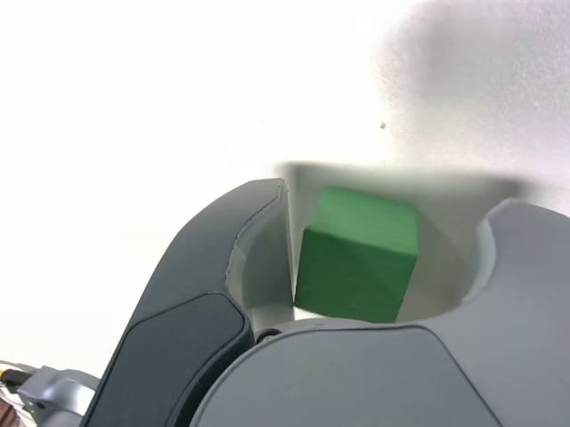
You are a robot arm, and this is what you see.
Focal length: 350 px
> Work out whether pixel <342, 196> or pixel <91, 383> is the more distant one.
Pixel <91, 383>.
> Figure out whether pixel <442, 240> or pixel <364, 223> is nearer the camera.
Pixel <364, 223>.
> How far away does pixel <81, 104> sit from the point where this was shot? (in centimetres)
~18.1 cm.
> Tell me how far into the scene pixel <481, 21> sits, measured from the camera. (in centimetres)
~11.4 cm.
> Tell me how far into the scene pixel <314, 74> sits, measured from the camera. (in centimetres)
~13.8 cm.
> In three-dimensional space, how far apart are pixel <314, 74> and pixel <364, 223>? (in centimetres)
~6.2 cm.
